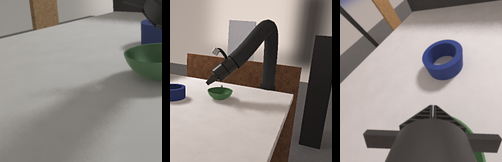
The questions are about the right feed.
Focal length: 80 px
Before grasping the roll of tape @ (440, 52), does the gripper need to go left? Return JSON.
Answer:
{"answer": false}
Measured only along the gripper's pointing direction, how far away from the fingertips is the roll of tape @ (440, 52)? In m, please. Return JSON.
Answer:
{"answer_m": 0.164}
